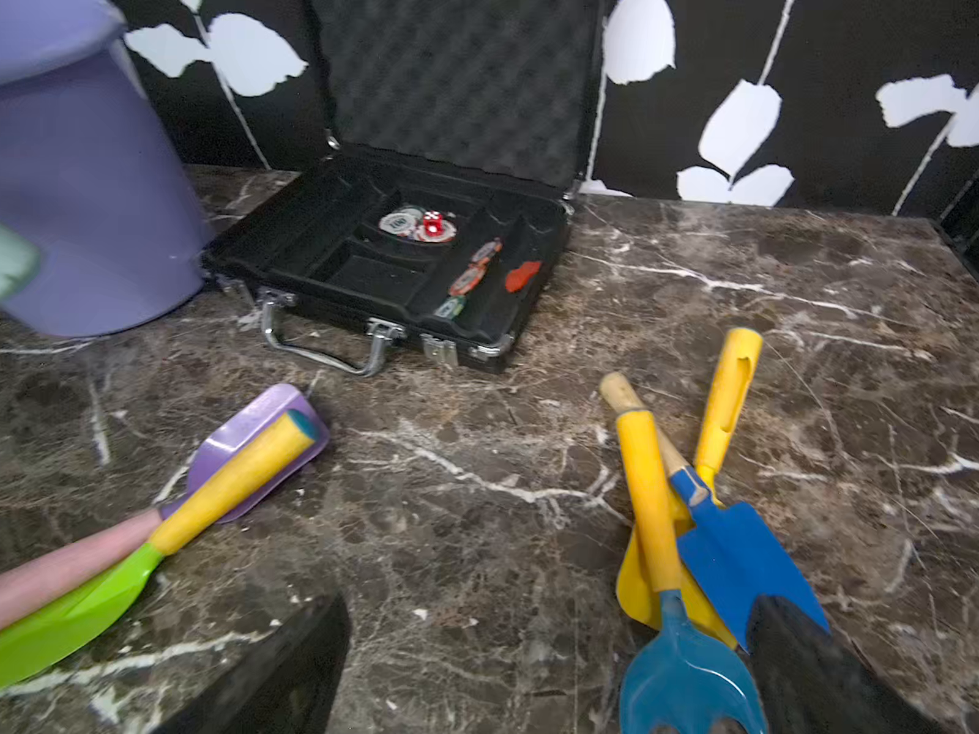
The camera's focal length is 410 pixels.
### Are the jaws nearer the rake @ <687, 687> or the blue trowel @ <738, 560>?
the rake

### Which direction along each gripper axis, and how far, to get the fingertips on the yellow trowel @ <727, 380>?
0.128 m right; 0.044 m down; 0.199 m forward

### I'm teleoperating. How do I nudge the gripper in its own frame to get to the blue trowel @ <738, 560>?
0.113 m right; 0.110 m down; 0.110 m forward

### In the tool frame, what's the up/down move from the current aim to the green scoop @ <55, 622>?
0.118 m down

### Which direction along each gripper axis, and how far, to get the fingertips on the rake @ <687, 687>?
0.072 m right; 0.136 m down; 0.059 m forward

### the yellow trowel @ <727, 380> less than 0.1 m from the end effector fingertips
no

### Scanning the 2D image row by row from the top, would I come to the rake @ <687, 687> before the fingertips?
no

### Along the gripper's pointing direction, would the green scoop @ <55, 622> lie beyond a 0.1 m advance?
no

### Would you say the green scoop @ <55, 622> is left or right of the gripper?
left

